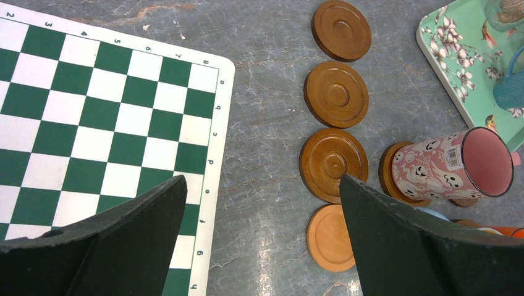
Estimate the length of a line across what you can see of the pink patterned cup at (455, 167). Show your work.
True span ≈ 8.3 cm
Edges: (453, 133), (457, 199)
Span in pixels = √((457 - 453)² + (199 - 133)²) = 66 px
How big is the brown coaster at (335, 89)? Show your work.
True span ≈ 10.7 cm
Edges: (311, 71), (360, 119)
Span in pixels = √((360 - 311)² + (119 - 71)²) = 69 px
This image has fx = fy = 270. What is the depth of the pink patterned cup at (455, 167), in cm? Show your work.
Depth = focal length · true span / span in pixels = 270 · 8.3 / 66 = 34.0 cm
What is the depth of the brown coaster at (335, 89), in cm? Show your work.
Depth = focal length · true span / span in pixels = 270 · 10.7 / 69 = 41.9 cm
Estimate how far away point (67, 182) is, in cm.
28.9
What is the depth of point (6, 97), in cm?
28.8
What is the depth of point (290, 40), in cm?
41.8
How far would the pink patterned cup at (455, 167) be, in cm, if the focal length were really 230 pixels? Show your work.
Depth = focal length · true span / span in pixels = 230 · 8.3 / 66 = 28.9 cm
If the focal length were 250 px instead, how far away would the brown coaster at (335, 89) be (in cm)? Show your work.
Depth = focal length · true span / span in pixels = 250 · 10.7 / 69 = 38.8 cm
